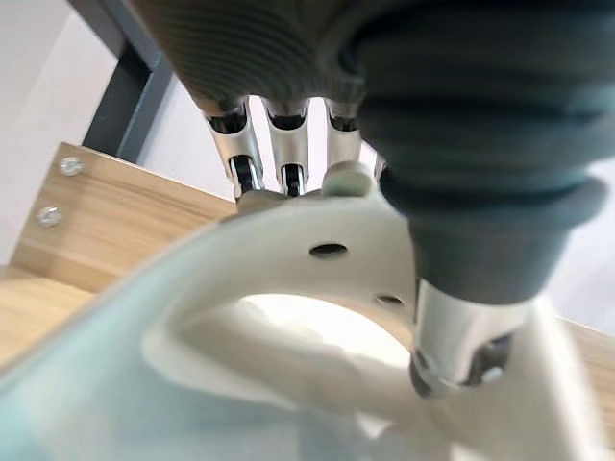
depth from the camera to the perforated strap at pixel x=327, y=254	4.0 in
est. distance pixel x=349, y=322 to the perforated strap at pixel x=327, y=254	1.3 in
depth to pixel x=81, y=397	3.2 in
